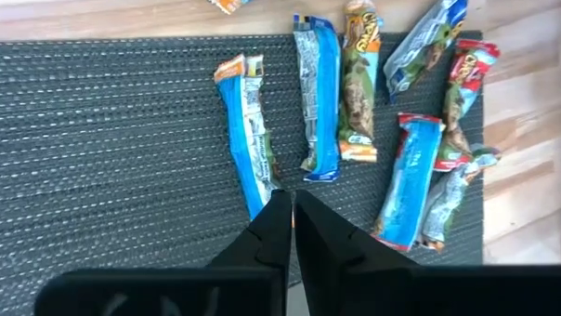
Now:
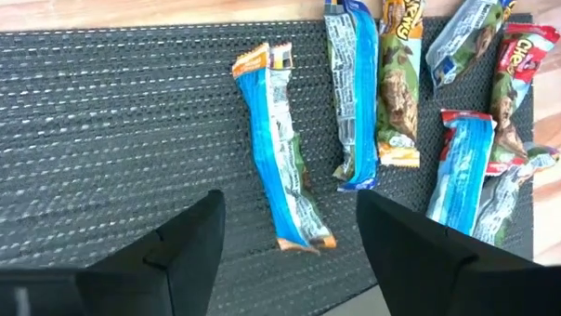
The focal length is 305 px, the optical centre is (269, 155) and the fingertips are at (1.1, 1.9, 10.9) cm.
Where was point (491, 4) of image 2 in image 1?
[440, 24]
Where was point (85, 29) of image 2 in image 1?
[92, 40]
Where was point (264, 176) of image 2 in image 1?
[239, 165]
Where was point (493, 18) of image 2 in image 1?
[442, 35]
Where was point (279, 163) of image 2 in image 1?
[251, 154]
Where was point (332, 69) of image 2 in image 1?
[301, 76]
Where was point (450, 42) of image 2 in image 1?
[405, 55]
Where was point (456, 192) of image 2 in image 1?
[407, 185]
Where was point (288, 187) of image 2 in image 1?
[259, 175]
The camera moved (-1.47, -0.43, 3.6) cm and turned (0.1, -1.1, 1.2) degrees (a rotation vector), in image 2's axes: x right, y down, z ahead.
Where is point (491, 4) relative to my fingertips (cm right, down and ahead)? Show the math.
Same point in image 1: (440, 24)
Lens distortion: small
With the camera's turn undone = (440, 24) rotated by (-0.1, 1.1, -1.2) degrees = (445, 20)
Parallax in x = 445 − 491 = -46 px
Pixels from centre = 445 − 269 = 176 px
Depth = (focal length × move right − pixels from centre × move ahead) / parallax = (305 × (-1.47) − 176 × 3.6) / (-46) = (-448.35 − 633.6) / (-46) = -1081.95 / (-46) = 23.5 cm
Right of the camera ≈ 17.4 cm
Down from the camera ≈ -11.8 cm
From the fingertips = (right, down, depth) − fingertips = (17.4, -11.8, 23.5) − (1.1, 1.9, 10.9) = (16.3, -13.7, 12.6) cm
Would closing now pinch that exact spot? no
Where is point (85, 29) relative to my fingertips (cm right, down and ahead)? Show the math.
Same point in image 1: (92, 40)
Lens distortion: small
With the camera's turn undone = (92, 40) rotated by (-0.1, 1.1, -1.2) degrees = (98, 45)
Parallax in y = 45 − 29 = 16 px
Pixels from centre = 45 − 155 = -110 px
Depth = (focal length × move down − pixels from centre × move ahead) / parallax = (305 × (-0.43) − (-110) × 3.6) / 16 = (-131.15 − (-396)) / 16 = 264.85 / 16 = 16.6 cm
Right of the camera ≈ -10.2 cm
Down from the camera ≈ -7.0 cm
From the fingertips = (right, down, depth) − fingertips = (-10.2, -7.0, 16.6) − (1.1, 1.9, 10.9) = (-11.3, -8.9, 5.7) cm
Would closing now pinch that exact spot? no
